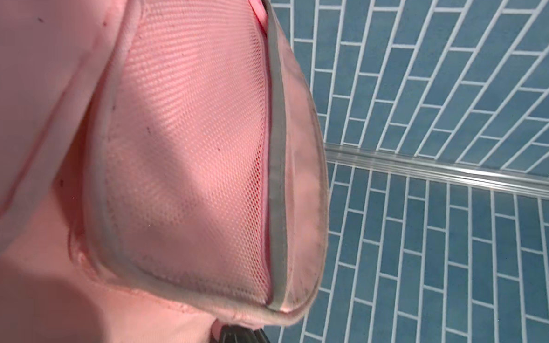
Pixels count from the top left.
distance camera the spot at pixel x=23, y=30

70 millimeters

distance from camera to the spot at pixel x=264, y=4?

237 millimeters

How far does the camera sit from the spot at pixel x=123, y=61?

102 millimeters

